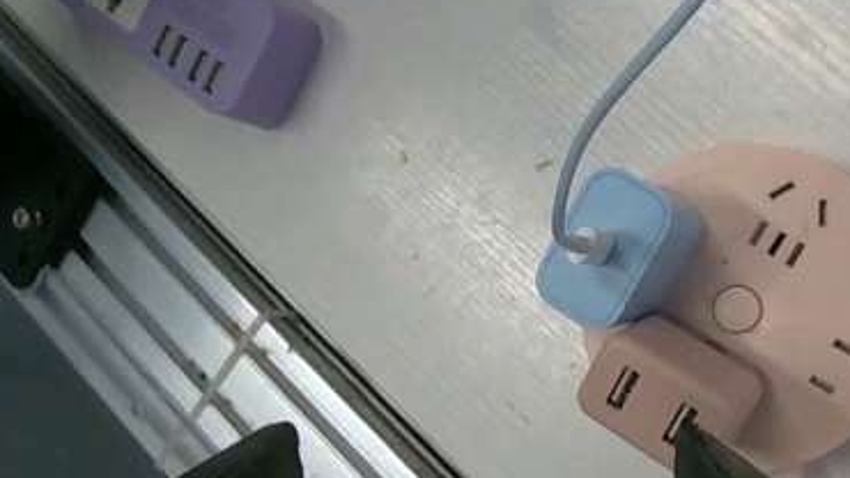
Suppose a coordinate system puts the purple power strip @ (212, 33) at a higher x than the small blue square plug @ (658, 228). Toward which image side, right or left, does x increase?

left

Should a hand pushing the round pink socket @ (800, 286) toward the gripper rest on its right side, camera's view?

yes

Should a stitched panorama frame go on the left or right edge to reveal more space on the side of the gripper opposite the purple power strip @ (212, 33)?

right

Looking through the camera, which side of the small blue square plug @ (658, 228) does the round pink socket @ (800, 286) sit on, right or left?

right

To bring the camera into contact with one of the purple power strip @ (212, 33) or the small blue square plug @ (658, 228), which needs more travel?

the purple power strip

